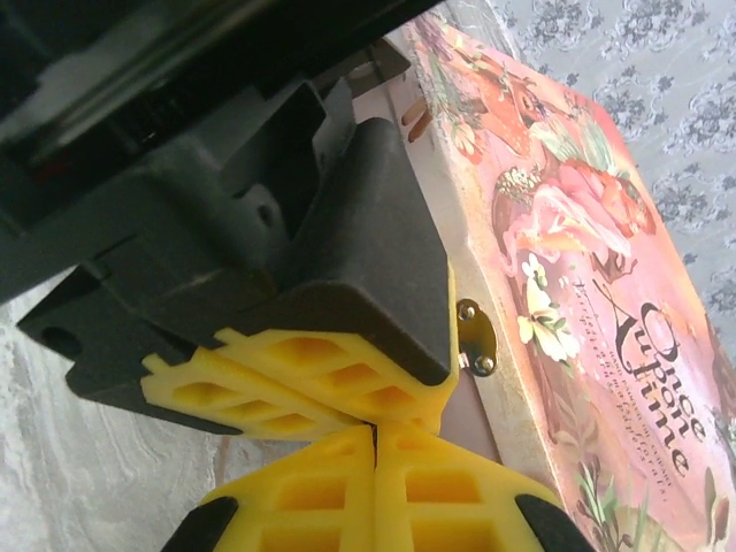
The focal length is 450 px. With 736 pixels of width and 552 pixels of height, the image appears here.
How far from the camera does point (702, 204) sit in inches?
17.96

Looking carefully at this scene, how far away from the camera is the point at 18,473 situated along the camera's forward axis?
0.387ft

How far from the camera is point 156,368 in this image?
66mm

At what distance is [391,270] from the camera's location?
0.201 ft

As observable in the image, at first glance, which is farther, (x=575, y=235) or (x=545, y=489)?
(x=575, y=235)

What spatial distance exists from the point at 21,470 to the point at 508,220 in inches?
6.19

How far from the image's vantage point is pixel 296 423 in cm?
9.2

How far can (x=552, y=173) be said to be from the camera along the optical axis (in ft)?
0.59

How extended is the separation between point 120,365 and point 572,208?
6.62 inches

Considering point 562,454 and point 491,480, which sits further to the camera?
point 562,454

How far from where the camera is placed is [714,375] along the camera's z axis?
0.20 metres

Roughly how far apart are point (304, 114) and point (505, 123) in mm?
124

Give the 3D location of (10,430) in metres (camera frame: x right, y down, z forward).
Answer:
(-0.097, 0.042, 0.120)

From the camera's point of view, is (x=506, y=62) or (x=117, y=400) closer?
(x=117, y=400)

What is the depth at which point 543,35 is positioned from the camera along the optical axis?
47.7cm

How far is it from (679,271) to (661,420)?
0.10m

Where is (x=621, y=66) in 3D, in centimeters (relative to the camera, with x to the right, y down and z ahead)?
(25.4, -21.2, 44.8)

